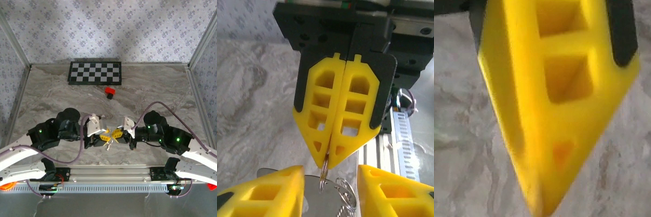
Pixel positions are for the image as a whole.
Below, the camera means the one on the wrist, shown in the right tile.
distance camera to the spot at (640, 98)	21.4in
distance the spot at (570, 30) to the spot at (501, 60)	0.7in
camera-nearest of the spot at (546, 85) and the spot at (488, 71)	the spot at (546, 85)
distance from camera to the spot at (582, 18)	3.6in
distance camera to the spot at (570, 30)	3.8in
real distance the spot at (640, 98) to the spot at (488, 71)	17.5in
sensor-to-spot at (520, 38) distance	3.3in
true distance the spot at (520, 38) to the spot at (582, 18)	0.6in
